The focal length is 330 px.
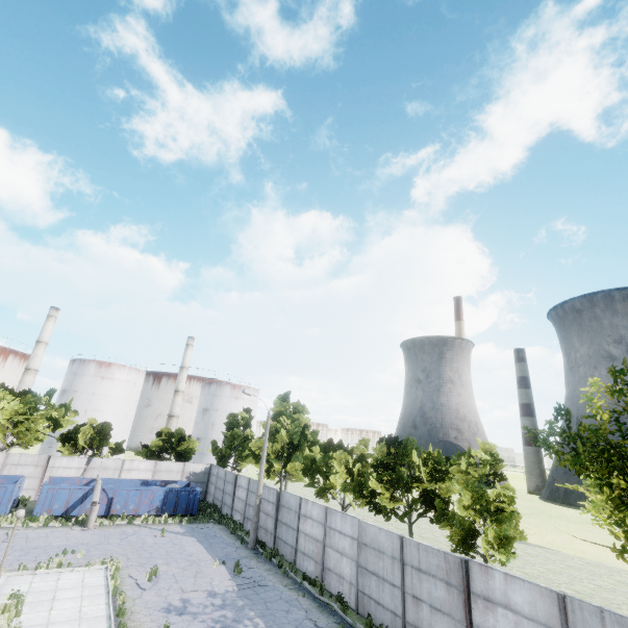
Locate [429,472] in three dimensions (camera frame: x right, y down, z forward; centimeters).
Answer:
(686, 953, 1984)

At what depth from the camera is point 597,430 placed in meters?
9.21

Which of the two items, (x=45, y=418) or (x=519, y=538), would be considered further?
(x=45, y=418)

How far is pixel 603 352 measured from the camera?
235 feet

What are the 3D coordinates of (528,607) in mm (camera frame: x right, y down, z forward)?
(6305, 8697, 9789)

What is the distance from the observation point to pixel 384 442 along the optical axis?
21.8m

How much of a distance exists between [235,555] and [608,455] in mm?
20605

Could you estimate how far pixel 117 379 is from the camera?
59761 mm

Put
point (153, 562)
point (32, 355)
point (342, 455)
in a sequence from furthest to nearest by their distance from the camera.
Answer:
1. point (32, 355)
2. point (342, 455)
3. point (153, 562)

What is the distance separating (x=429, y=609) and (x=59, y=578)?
16.5 meters

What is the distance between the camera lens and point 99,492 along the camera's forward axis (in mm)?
24713

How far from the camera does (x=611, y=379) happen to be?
2710 inches

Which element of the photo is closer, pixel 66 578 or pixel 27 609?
pixel 27 609

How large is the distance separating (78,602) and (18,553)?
7.51 metres

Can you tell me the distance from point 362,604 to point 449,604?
4949 mm

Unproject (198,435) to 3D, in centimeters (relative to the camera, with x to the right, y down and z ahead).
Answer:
(-2385, 2532, 6769)

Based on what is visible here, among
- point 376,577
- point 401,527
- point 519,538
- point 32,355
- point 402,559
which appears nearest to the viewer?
point 402,559

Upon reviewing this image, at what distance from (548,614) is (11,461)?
1515 inches

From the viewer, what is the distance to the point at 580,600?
351 inches

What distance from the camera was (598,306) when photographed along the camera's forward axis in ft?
244

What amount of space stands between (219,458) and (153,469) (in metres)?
6.78

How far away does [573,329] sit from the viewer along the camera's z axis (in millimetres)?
78347

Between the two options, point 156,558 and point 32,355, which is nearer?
point 156,558
